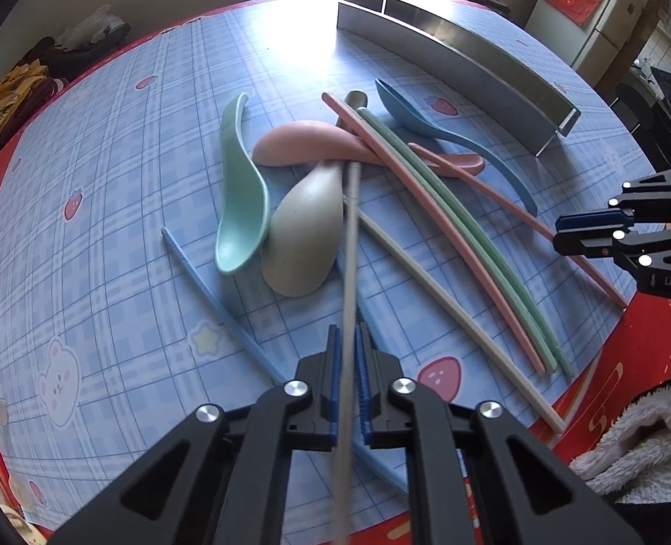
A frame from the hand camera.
what is distance of pixel (144, 412) to the camera
(Unit: m)
about 0.113 meters
From where the camera is, is pixel (386, 438) the more distant one compared to pixel (448, 398)?
no
how far away is pixel (477, 101) from the camera in this shot
(Unit: m)
about 0.197 meters
Pixel (407, 248): more than 0.4 meters from the lens or not?
no
Estimate the distance between the camera and pixel (542, 341). (Unit: m)
about 0.128 meters
Estimate the distance between the camera and pixel (139, 428). (Unit: m)
about 0.109 meters
how far is pixel (542, 341) from pixel (144, 412) in real life
(Unit: m)
about 0.229 meters
How far from pixel (386, 438) is pixel (139, 428) in m?
about 0.136 meters
